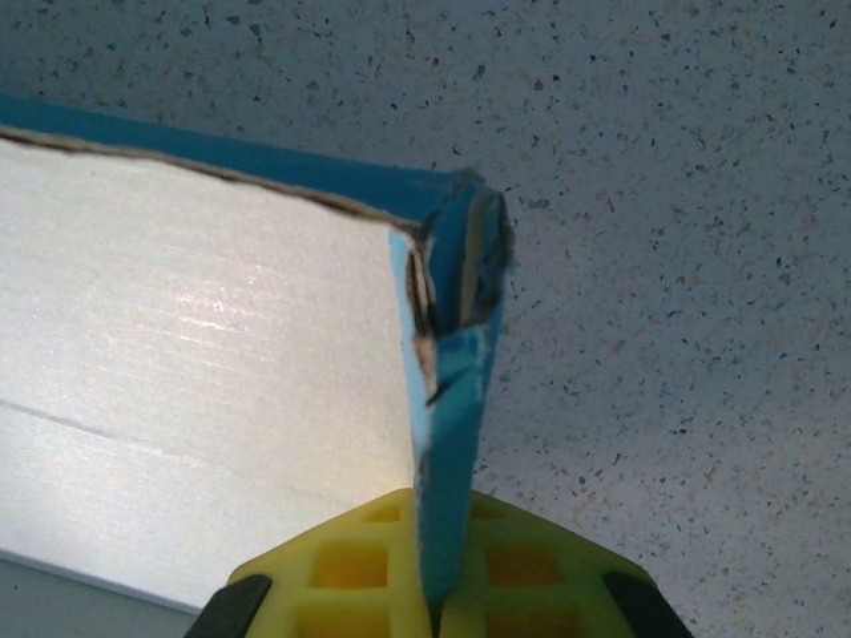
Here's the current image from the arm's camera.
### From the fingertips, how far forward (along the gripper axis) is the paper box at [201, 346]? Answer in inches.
Roughly 2.7 inches ahead of the tips.

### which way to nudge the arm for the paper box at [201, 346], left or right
It's left for the paper box at [201, 346].

